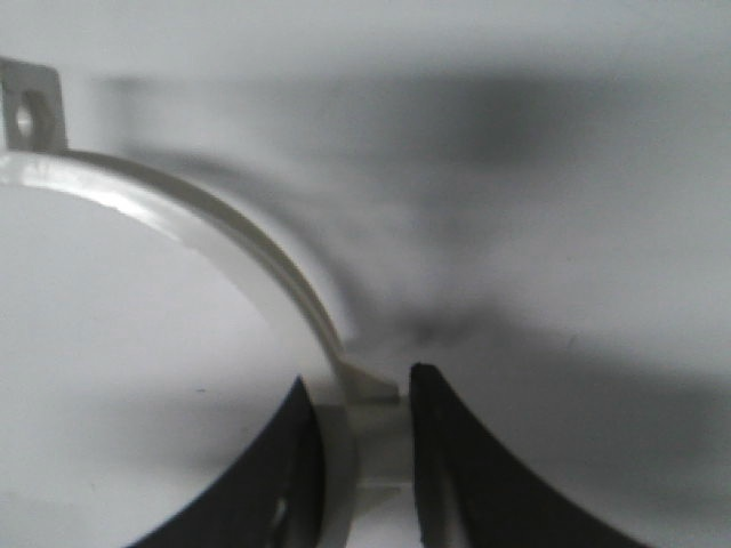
Prompt: Give the 3D distance separating the surface at <700, 498> and the surface at <535, 117>.
Response: about 0.108 m

Prompt: Check whether the distance from the camera to the surface at <467, 483> is below 0.04 m. Return a boolean.
Response: false

Prompt: What's the z-distance of the surface at <64, 502> from the camera?
Response: about 0.147 m

Prompt: Tell me how far into the scene the surface at <535, 117> sits, measured from the camera.
Response: about 0.129 m

Prompt: Depth of the surface at <561, 110> from the viewer?
Response: about 0.129 m

Prompt: How far back from the lens is the surface at <559, 381>?
Response: about 0.141 m

Prompt: So how far away from us is the surface at <700, 498> in this picture?
Response: about 0.147 m

